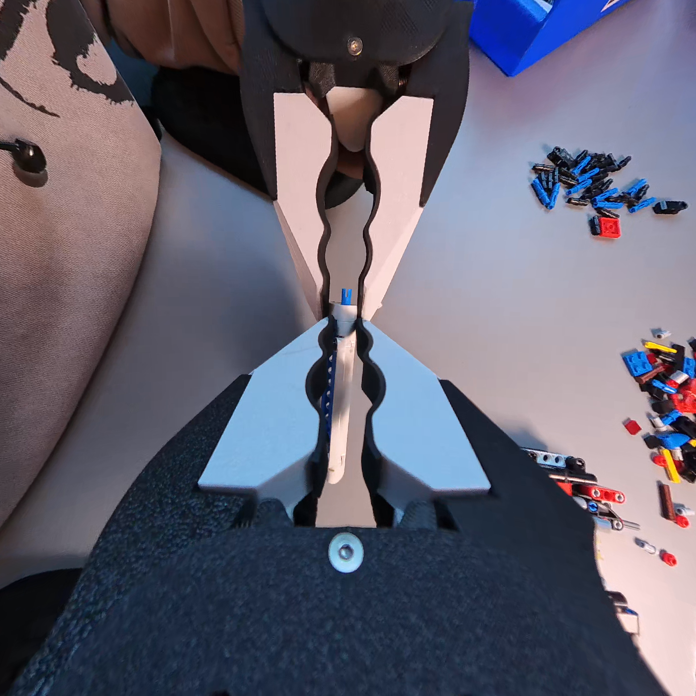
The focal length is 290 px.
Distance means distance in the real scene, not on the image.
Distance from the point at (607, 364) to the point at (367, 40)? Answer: As the crow flies, the point at (367, 40) to the point at (607, 364) is 26.4 cm.
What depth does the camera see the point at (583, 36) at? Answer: In this image, the depth of the point at (583, 36) is roughly 29.3 cm.
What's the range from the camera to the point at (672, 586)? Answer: The distance between the camera and the point at (672, 586) comes out to 20.2 cm.
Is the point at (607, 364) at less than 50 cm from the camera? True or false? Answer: True.
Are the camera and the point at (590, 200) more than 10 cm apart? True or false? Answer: True.
